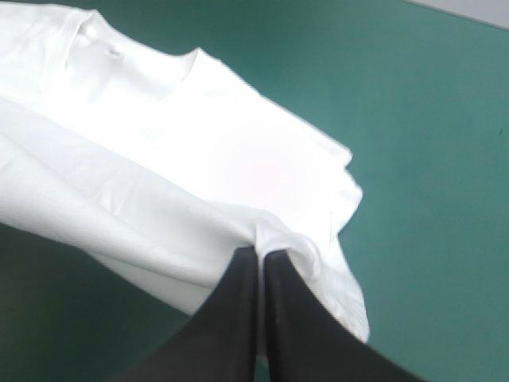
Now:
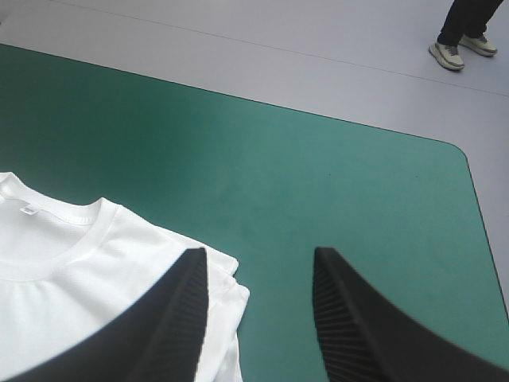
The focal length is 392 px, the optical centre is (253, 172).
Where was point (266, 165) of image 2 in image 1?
[393, 106]
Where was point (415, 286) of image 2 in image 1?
out of view
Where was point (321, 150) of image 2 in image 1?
[489, 87]
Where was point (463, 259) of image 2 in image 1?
out of view
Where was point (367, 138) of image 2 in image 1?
out of view
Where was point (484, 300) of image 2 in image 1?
out of view
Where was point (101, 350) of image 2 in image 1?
on the gripper
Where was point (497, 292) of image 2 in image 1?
out of view
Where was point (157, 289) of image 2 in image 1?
on the gripper
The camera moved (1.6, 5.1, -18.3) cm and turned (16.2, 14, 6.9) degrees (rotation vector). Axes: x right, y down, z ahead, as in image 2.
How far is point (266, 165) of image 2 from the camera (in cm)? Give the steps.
Same point in image 1: (393, 106)
Lens distortion: small
Corrected for the turn = (393, 106) rotated by (-16.2, -14, -6.9) degrees = (289, 209)
Parallax in y = 209 − 165 = 44 px
Pixels from centre = 209 − 172 = 37 px
Depth = (focal length × move down − pixels from centre × move ahead) / parallax = (392 × 5.1 − 37 × (-18.3)) / 44 = (1999.2 − (-677.1)) / 44 = 2676.3 / 44 = 60.8 cm
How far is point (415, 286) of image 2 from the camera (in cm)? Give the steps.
Same point in image 1: out of view, so can't triangulate
Depth ≈ 49.0 cm
